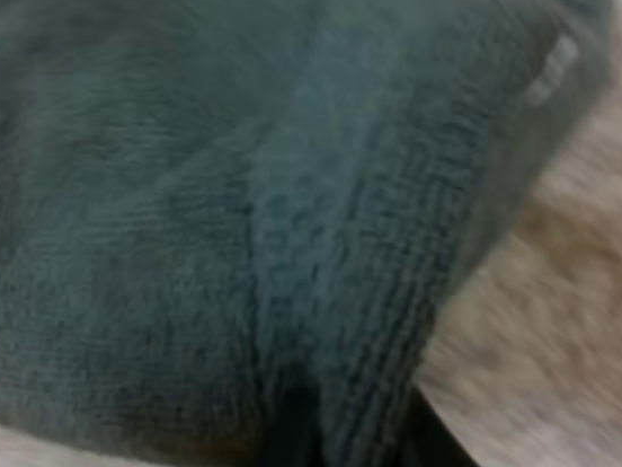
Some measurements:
Please estimate how far the surface at (471,379) lies from the surface at (249,25).
A) 50 millimetres B) 108 millimetres C) 233 millimetres
B) 108 millimetres
Please estimate how far the surface at (207,35) lies from the surface at (523,260).
A) 134 millimetres B) 94 millimetres C) 190 millimetres D) 67 millimetres
B) 94 millimetres
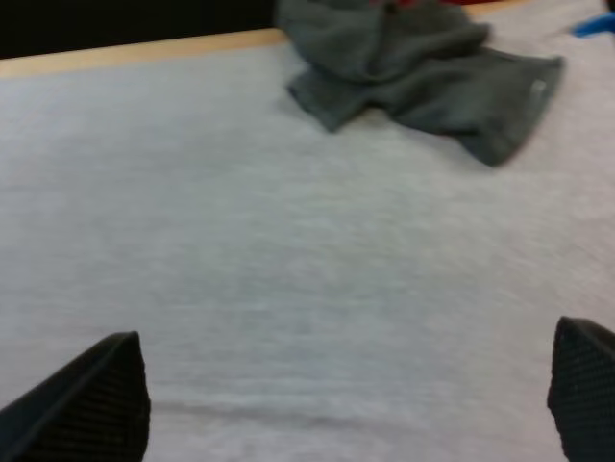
Please estimate how far the surface at (410,301) lies from the surface at (435,243).
A) 103 millimetres B) 186 millimetres C) 57 millimetres D) 337 millimetres
C) 57 millimetres
Please estimate how far the surface at (204,437) lies from the surface at (426,17).
A) 2116 millimetres B) 471 millimetres C) 999 millimetres
B) 471 millimetres
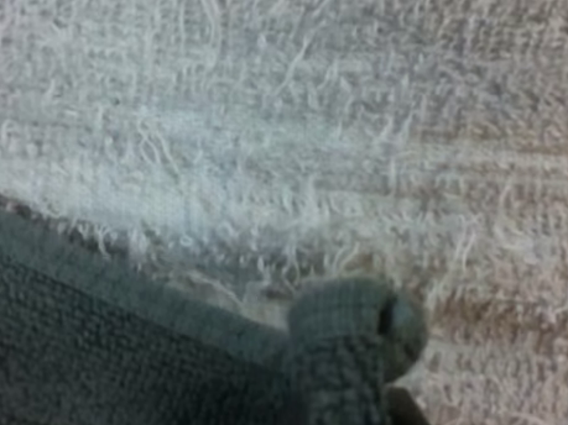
Please estimate how far the surface at (73,130) lies from the surface at (382,276).
A) 25 millimetres B) 40 millimetres C) 16 millimetres D) 65 millimetres
D) 65 millimetres
Please estimate how far the surface at (368,146) lies from the surface at (57,353).
A) 33 millimetres B) 71 millimetres C) 48 millimetres
B) 71 millimetres
